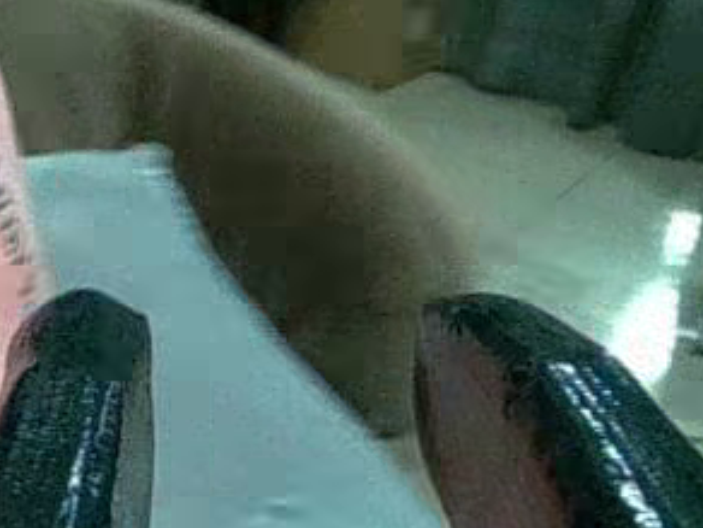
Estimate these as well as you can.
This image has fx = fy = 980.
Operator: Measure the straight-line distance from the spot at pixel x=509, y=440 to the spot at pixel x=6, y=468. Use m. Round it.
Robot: 0.04
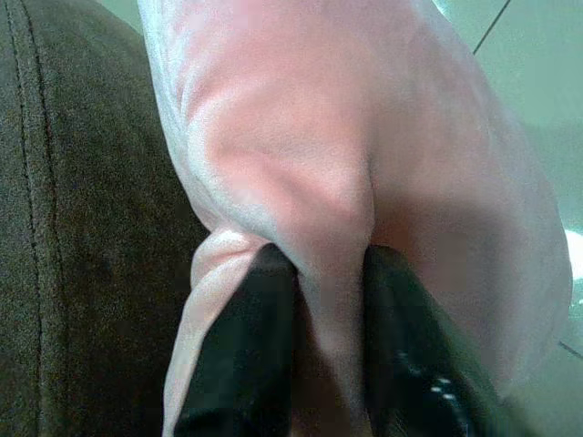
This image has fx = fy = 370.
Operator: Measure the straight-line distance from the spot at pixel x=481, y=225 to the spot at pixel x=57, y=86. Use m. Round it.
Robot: 0.19
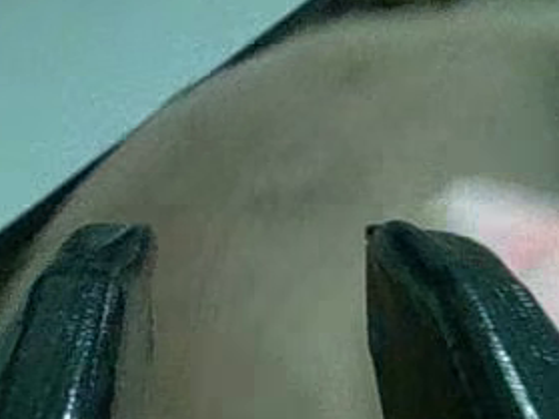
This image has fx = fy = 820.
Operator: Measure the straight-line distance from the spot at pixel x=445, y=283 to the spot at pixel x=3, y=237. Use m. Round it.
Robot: 0.39
